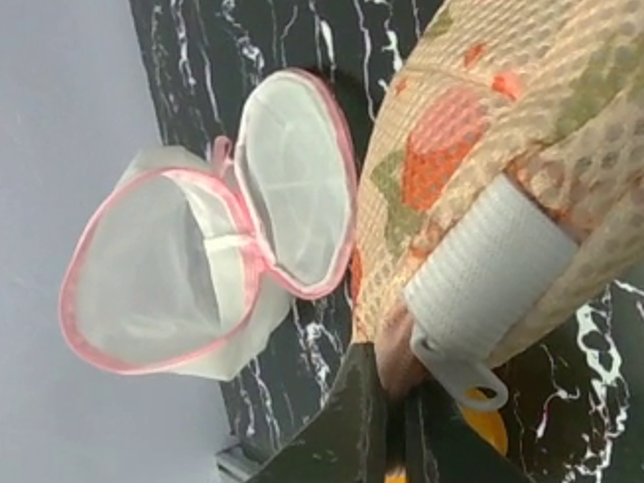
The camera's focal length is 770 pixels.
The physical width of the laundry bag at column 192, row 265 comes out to 16.8 cm.
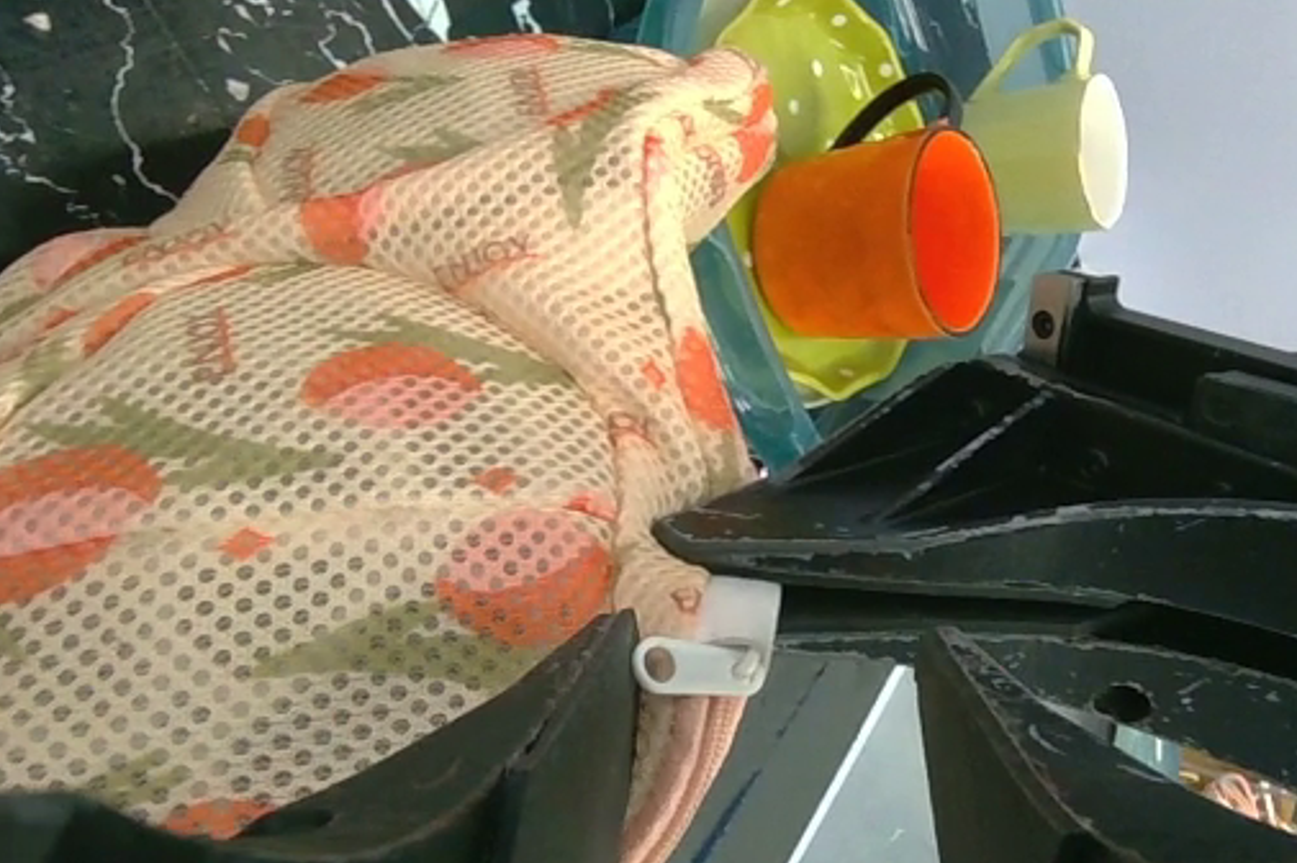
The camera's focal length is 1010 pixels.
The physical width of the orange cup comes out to 10.9 cm.
